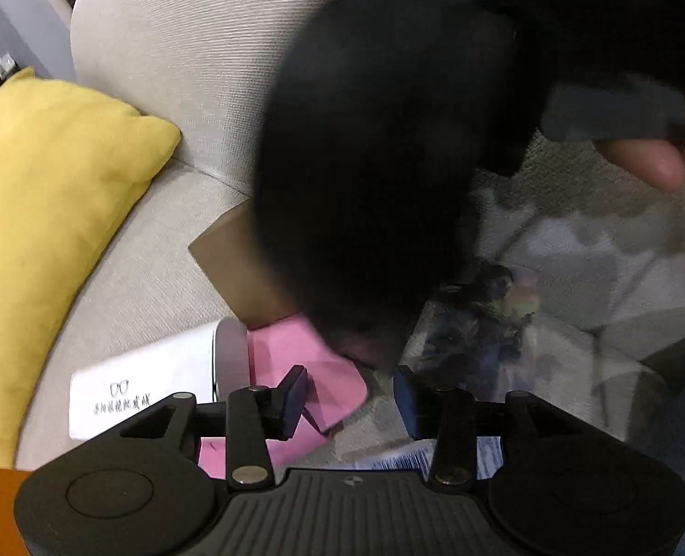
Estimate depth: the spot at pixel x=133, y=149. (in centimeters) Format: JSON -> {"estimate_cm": 25.0}
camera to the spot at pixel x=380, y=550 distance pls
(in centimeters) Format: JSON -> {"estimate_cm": 4.0}
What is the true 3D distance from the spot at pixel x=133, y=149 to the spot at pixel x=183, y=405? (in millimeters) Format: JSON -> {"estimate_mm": 263}
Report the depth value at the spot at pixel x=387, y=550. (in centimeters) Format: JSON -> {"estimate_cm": 4.0}
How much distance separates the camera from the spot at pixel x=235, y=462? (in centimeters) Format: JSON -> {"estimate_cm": 6.3}
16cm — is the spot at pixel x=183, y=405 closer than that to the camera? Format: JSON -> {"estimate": true}
